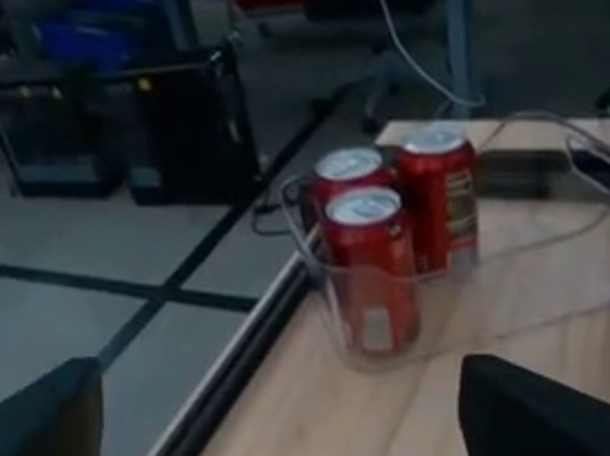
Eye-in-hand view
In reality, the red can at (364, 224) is 5.9 cm wide.
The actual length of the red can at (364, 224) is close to 12.8 cm.
